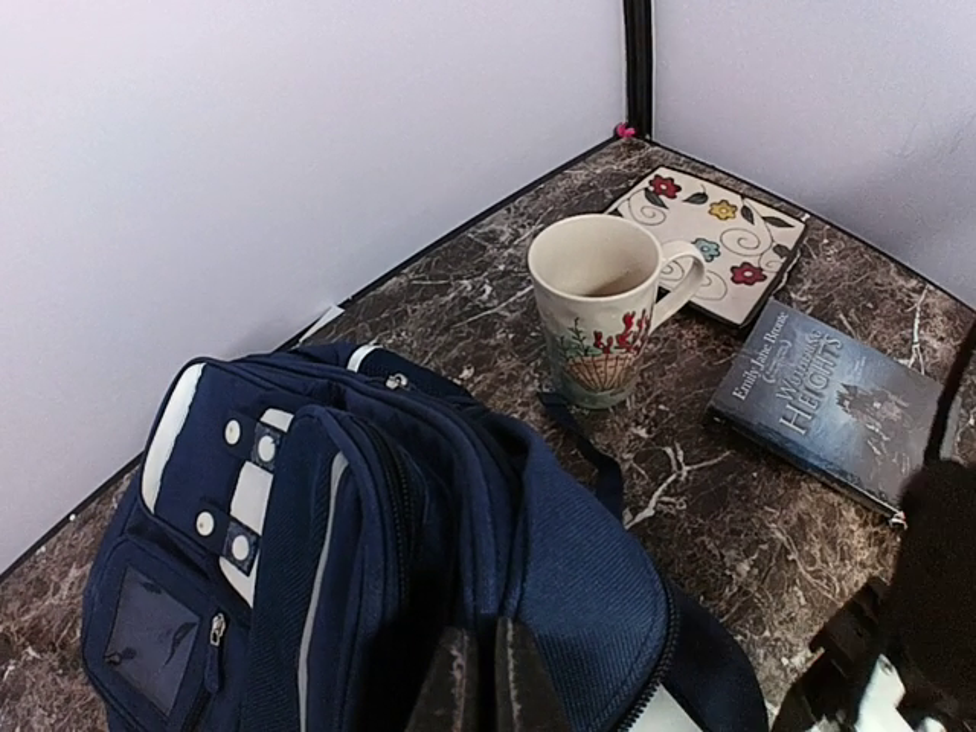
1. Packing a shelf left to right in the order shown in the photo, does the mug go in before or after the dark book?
before
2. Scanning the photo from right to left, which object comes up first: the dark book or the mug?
the dark book
